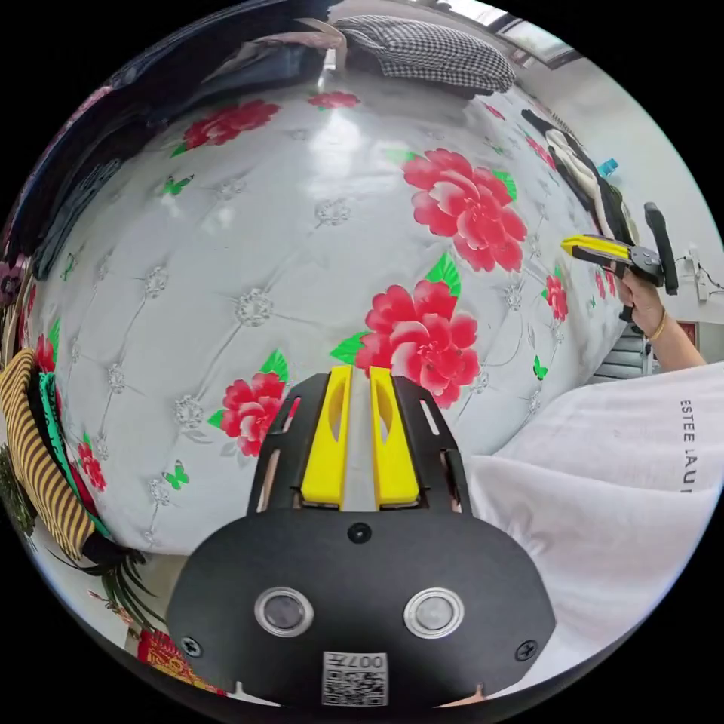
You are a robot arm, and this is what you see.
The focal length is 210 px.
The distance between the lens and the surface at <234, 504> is 17.0 cm.
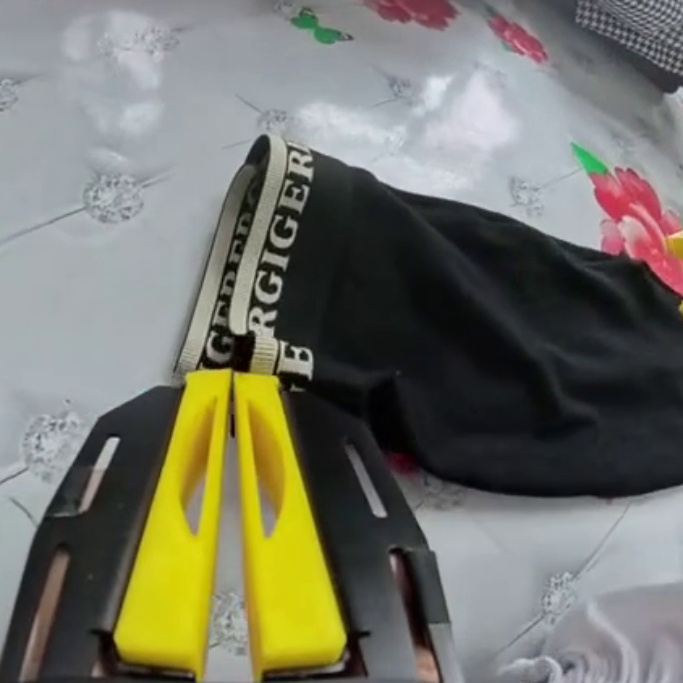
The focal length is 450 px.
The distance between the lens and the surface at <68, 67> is 22.0 cm.
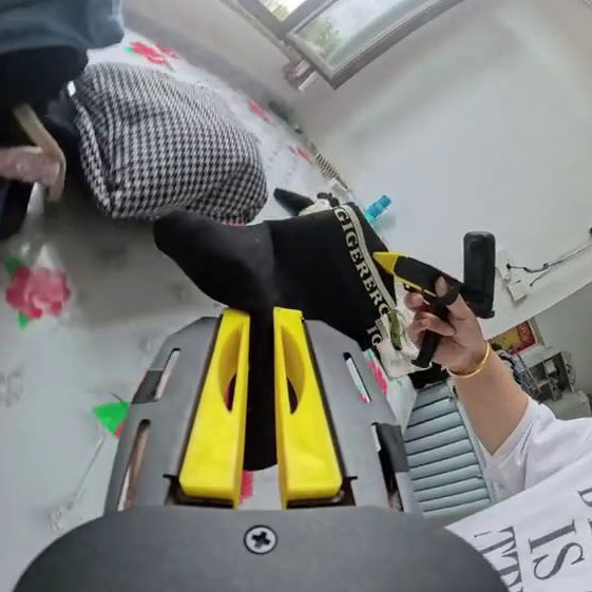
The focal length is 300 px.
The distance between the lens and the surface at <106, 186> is 28.9 cm.
